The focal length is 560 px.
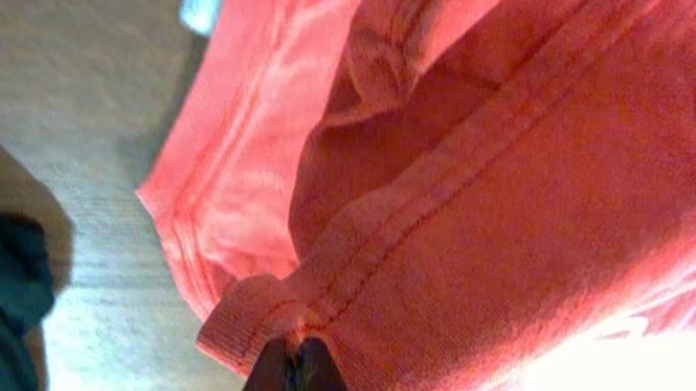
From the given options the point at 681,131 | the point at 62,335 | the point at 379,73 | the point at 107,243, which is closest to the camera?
the point at 379,73

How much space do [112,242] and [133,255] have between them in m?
0.011

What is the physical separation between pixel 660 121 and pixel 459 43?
8.2 centimetres

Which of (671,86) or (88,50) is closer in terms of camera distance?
(88,50)

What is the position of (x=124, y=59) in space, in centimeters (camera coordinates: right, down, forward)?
(-8.4, -5.1, 20.3)

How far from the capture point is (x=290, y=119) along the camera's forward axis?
0.716ft

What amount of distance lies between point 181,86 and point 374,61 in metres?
0.075

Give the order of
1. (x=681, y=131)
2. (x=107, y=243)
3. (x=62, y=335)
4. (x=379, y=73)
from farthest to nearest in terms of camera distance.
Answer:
(x=62, y=335)
(x=107, y=243)
(x=681, y=131)
(x=379, y=73)

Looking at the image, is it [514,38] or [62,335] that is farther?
[62,335]

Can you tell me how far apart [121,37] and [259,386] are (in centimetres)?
16.6

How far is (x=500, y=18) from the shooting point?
0.209 metres

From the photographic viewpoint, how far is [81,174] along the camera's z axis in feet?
0.735

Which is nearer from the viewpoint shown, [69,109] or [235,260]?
[69,109]

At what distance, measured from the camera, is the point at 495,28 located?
21.1 cm

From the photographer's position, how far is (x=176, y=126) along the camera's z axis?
0.690ft

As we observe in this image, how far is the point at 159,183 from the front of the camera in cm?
21.7

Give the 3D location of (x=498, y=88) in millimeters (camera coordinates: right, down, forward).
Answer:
(57, -41, 217)

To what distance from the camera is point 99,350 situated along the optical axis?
270mm

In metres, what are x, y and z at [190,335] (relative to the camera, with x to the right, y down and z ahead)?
(-0.077, 0.068, 0.271)

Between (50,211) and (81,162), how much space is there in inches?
1.13

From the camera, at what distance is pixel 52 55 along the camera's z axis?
20.0 centimetres

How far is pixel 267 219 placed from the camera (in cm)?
23.9

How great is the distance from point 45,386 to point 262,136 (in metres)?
0.182
